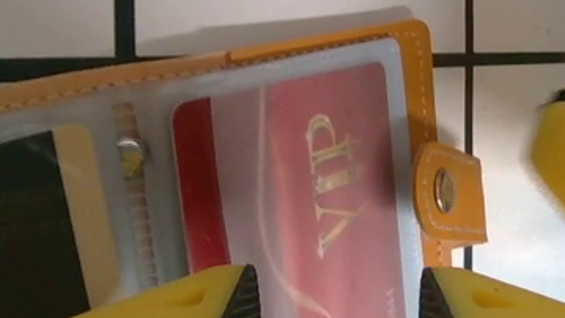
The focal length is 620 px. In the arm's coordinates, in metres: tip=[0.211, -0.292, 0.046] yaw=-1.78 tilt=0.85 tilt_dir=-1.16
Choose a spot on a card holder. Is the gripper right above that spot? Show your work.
Card holder: at (90, 233)
Going straight down, the gripper lands at: (233, 251)
Gap right in the picture ≈ -0.025 m
Gap up in the picture ≈ 0.006 m
Picture right, in the arm's axes = (cos(yaw), sin(yaw)) = (cos(-1.78), sin(-1.78)) = (-0.208, -0.978)
Picture up, in the arm's axes = (-sin(yaw), cos(yaw)) = (0.978, -0.208)
Move = gap right × picture right + gap up × picture up = -0.025 × (-0.208, -0.978) + 0.006 × (0.978, -0.208) = (0.011, 0.023) m
New position = tip + move = (0.211, -0.292) + (0.011, 0.023) = (0.222, -0.269) m
Length of the move = √(0.011² + 0.023²) = 0.025 m
Lined up (within 0.02 m)? 0.025 ≥ 0.02, so no
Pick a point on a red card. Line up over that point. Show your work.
Red card: at (293, 155)
Going straight down, the gripper lands at: (233, 251)
Gap right in the picture ≈ 0.014 m
Gap up in the picture ≈ 0.016 m
Picture right, in the arm's axes = (cos(yaw), sin(yaw)) = (cos(-1.78), sin(-1.78)) = (-0.208, -0.978)
Picture up, in the arm's axes = (-sin(yaw), cos(yaw)) = (0.978, -0.208)
Move = gap right × picture right + gap up × picture up = 0.014 × (-0.208, -0.978) + 0.016 × (0.978, -0.208) = (0.013, -0.017) m
New position = tip + move = (0.211, -0.292) + (0.013, -0.017) = (0.224, -0.309) m
Length of the move = √(0.013² + (-0.017)²) = 0.021 m
Lined up already (within 0.02 m)? 0.021 ≥ 0.02, so no
